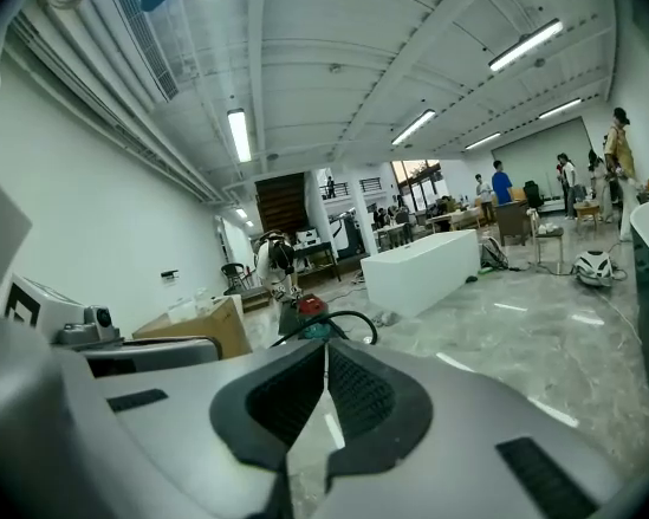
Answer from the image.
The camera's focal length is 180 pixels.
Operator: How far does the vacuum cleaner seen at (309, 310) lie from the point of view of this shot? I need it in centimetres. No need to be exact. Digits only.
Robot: 158
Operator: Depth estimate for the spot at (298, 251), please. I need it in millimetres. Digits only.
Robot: 3426
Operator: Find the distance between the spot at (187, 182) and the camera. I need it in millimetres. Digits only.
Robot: 2563
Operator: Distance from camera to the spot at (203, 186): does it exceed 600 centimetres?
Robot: no
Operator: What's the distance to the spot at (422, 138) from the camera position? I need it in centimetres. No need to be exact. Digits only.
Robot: 385
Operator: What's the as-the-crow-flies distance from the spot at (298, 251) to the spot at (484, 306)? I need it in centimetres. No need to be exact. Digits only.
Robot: 296
